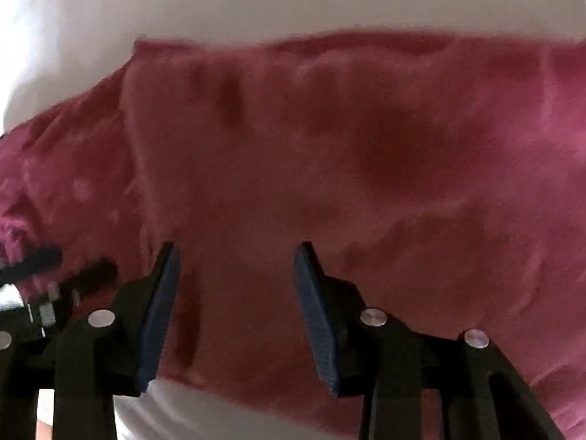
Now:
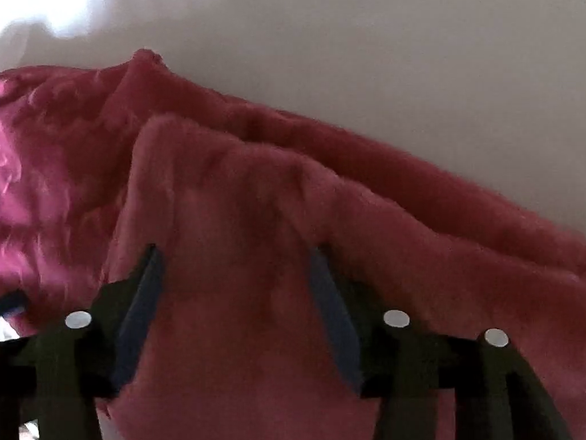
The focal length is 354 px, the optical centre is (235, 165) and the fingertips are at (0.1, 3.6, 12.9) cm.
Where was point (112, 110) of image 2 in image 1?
[126, 99]
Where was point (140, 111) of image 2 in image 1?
[153, 84]
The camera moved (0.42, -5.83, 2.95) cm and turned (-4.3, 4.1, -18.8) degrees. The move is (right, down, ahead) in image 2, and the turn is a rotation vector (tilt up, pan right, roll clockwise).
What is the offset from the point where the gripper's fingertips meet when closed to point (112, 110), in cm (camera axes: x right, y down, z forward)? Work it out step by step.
Match in image 1: (126, 99)
Lens distortion: small
Without the rotation = (126, 99) rotated by (4.3, -4.1, 18.8) degrees = (128, 32)
Shift in y = 32 - 110 = -78 px
Pixels from centre = 32 - 165 = -133 px
Depth = (focal length × move down - pixels from centre × move ahead) / shift = (354 × (-5.83) - (-133) × 2.95) / (-78) = (-2063.82 - (-392.35)) / (-78) = -1671.47 / (-78) = 21.4 cm
Right of the camera ≈ -7.9 cm
Down from the camera ≈ -3.5 cm
Offset = (right, down, depth) - fingertips = (-7.9, -3.5, 21.4) - (0.1, 3.6, 12.9) = (-8.0, -7.1, 8.5) cm
Between the fingers? no
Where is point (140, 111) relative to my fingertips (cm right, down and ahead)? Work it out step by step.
Match in image 1: (153, 84)
Lens distortion: small
Without the rotation = (153, 84) rotated by (4.3, -4.1, 18.8) degrees = (160, 27)
Shift in y = 27 - 111 = -84 px
Pixels from centre = 27 - 165 = -138 px
Depth = (focal length × move down - pixels from centre × move ahead) / shift = (354 × (-5.83) - (-138) × 2.95) / (-84) = (-2063.82 - (-407.1)) / (-84) = -1656.72 / (-84) = 19.7 cm
Right of the camera ≈ -5.4 cm
Down from the camera ≈ -3.1 cm
Offset = (right, down, depth) - fingertips = (-5.4, -3.1, 19.7) - (0.1, 3.6, 12.9) = (-5.5, -6.7, 6.8) cm
Between the fingers? no
